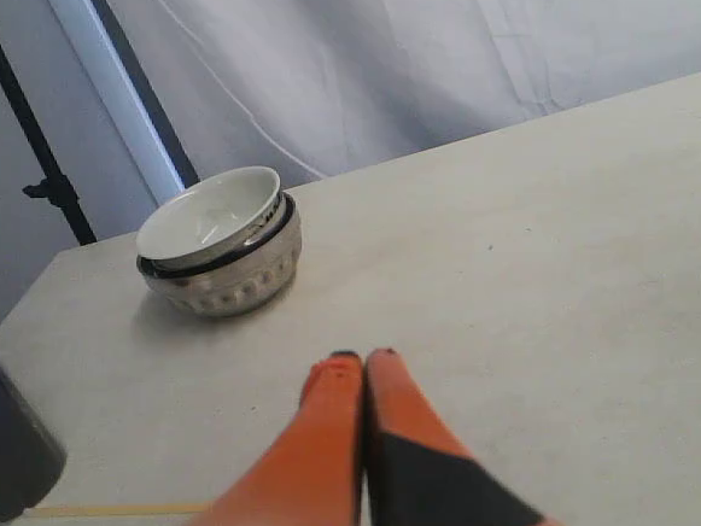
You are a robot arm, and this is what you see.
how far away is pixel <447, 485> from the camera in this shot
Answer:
0.073 metres
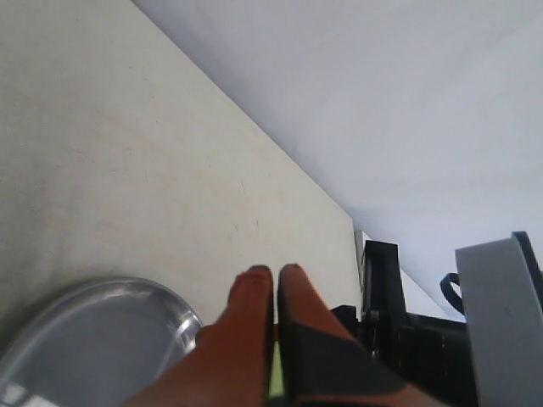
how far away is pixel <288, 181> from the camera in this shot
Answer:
0.817 metres
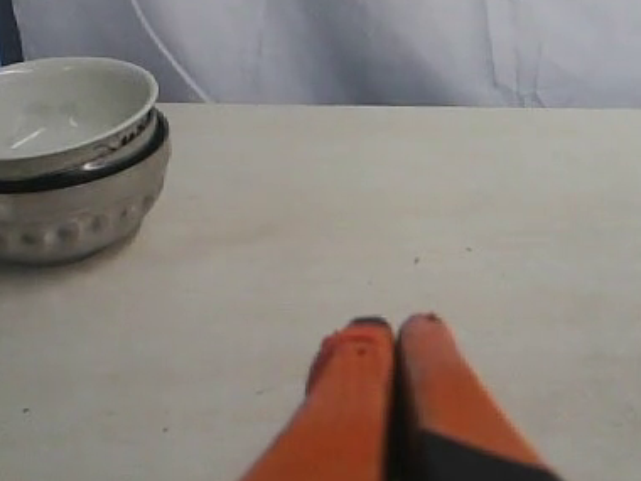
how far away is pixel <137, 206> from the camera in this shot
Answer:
0.490 metres
